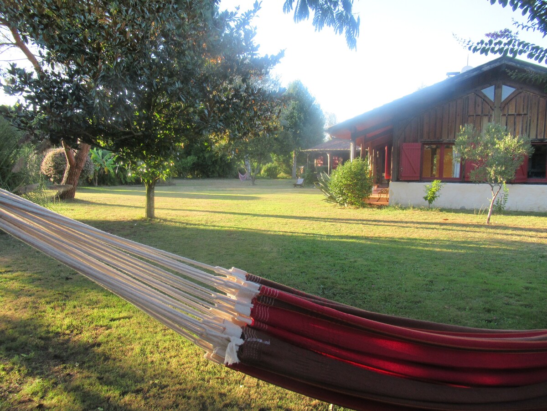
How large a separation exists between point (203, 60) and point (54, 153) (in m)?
11.1

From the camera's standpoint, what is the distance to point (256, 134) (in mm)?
6398

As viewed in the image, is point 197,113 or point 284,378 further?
point 197,113

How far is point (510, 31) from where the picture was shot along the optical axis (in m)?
2.96

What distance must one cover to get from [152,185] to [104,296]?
15.5 feet

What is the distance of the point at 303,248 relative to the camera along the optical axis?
5.48 meters

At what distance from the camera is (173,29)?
4.72 meters

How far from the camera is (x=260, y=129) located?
249 inches

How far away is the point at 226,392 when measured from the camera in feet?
6.78

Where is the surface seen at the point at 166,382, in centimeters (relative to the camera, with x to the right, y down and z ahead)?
(-60, 100, 210)

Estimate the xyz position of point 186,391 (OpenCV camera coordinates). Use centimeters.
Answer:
(-48, 102, 203)

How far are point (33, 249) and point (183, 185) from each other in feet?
54.6

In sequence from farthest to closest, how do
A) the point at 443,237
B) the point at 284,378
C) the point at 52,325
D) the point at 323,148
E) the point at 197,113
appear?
the point at 323,148 → the point at 443,237 → the point at 197,113 → the point at 52,325 → the point at 284,378

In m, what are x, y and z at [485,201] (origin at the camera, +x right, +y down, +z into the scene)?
(6.03, -0.12, 10.55)

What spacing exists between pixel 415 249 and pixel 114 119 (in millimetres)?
4577

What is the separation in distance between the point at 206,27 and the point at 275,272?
356 cm

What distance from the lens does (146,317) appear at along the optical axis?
300 centimetres

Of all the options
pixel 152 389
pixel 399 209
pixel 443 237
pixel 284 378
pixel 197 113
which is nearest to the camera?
pixel 284 378

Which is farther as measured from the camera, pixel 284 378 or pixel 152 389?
pixel 152 389

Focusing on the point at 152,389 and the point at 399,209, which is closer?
the point at 152,389

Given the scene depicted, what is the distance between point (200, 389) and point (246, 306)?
96 centimetres

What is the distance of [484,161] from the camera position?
8250 mm

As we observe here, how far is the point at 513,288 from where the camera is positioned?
3793 mm
